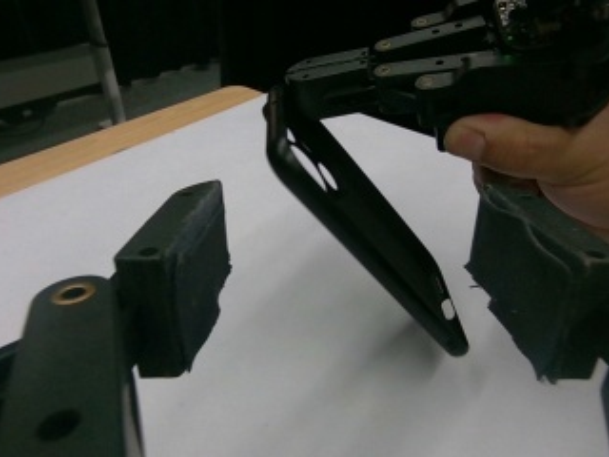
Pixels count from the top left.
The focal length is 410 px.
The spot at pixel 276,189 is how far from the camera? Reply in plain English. 16.0in or so.
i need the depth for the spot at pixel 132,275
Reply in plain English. I'd estimate 3.0in.
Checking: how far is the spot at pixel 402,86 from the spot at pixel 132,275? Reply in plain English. approx 5.6in
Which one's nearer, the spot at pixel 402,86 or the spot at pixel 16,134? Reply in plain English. The spot at pixel 402,86.
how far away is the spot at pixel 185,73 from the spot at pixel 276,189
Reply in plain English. Close to 89.7in.
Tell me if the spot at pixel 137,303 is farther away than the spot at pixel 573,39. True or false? False.
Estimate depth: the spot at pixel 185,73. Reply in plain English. Approximately 94.9in.
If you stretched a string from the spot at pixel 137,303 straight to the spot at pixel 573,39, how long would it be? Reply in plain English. Best guess: 6.8in.
